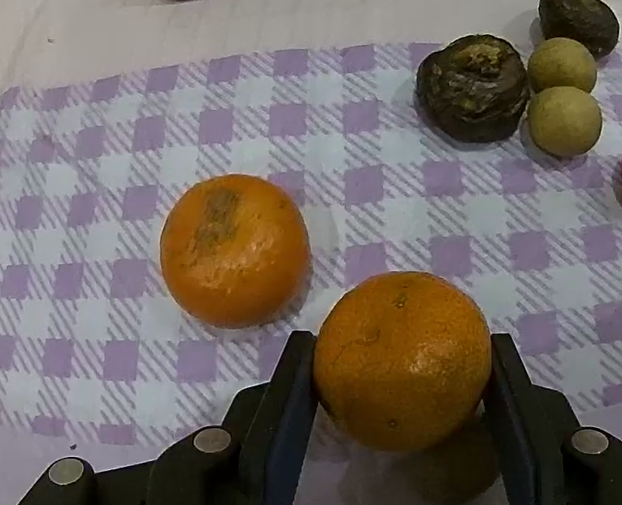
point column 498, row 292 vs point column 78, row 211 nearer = Point column 498, row 292
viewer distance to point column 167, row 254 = 128 millimetres
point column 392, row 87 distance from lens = 170 millimetres
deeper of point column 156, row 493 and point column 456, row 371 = Point column 456, row 371
